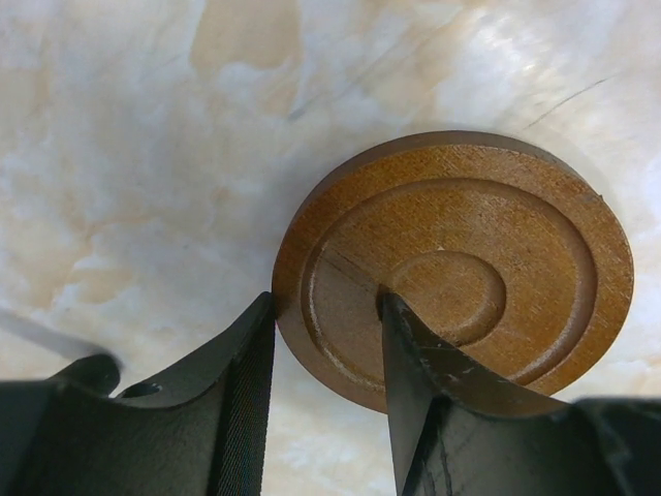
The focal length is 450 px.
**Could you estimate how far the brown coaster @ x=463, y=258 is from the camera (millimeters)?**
136 mm

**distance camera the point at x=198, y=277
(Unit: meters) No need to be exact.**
0.16 m

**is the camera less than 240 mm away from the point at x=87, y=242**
yes

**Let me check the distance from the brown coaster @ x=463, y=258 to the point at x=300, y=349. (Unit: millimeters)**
64 mm

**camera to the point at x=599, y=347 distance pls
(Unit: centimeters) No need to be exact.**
14 cm

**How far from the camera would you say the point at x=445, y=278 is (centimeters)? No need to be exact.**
14 cm

